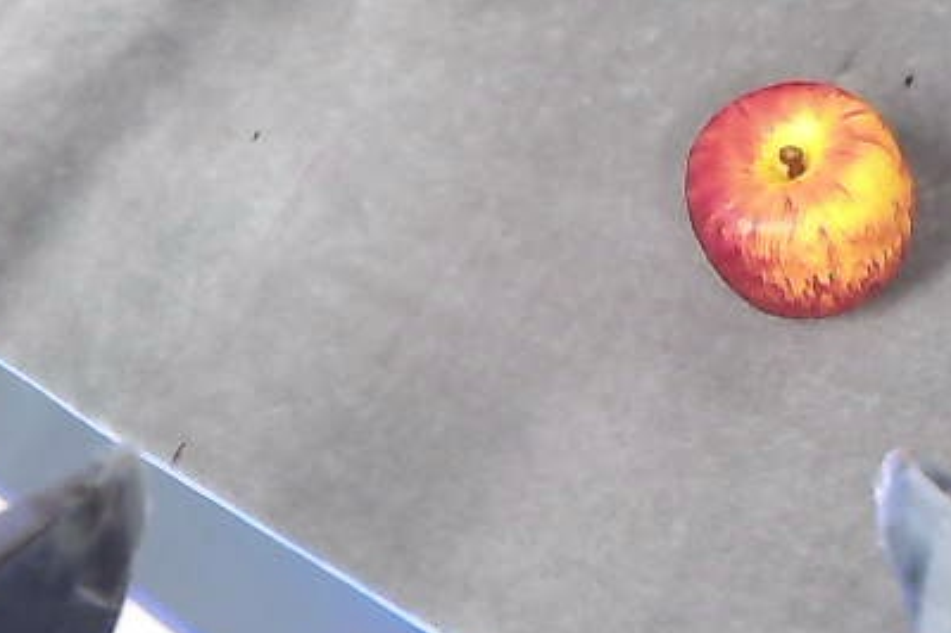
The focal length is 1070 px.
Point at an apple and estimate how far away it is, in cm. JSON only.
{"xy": [800, 196], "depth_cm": 32.3}
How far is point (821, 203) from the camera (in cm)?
31.9
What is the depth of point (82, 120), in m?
0.58
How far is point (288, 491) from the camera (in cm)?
42.8
